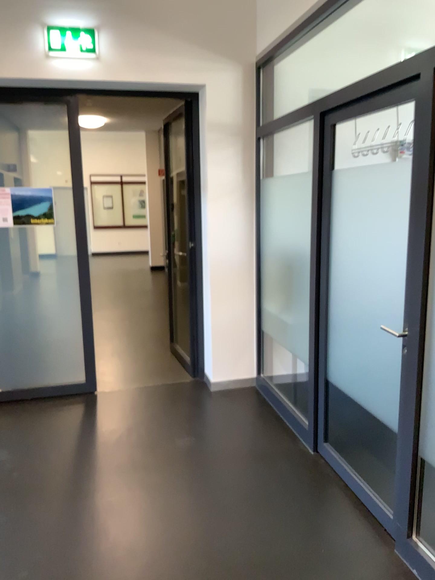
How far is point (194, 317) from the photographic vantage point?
4336 millimetres

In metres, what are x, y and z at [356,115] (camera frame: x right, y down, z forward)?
(0.71, -0.85, 2.47)

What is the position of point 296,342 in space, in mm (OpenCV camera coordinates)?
(600, 438, 3637)

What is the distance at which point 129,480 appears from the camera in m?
2.80

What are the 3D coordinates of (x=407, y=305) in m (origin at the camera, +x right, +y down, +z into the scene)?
(0.79, 0.09, 2.01)

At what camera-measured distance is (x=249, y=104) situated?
3.78 m

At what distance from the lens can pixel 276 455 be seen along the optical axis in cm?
305

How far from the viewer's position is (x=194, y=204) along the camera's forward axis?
412 centimetres

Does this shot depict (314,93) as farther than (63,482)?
Yes

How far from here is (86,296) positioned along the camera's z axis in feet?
12.9

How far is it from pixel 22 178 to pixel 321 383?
2.68 metres

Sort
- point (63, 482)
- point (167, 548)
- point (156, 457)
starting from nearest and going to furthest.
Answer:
point (167, 548) < point (63, 482) < point (156, 457)

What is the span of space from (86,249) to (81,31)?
1585 mm

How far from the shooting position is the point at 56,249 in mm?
3922

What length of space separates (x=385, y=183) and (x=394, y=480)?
135 centimetres

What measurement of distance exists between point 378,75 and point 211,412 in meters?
2.54

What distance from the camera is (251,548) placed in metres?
2.22

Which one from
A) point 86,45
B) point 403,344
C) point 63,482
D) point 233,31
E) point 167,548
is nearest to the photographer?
point 403,344

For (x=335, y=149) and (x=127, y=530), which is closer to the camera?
(x=127, y=530)

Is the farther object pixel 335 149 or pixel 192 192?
pixel 192 192

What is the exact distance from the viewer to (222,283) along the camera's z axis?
3.98 meters

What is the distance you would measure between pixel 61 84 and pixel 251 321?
7.60 ft

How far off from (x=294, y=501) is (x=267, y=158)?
254 cm
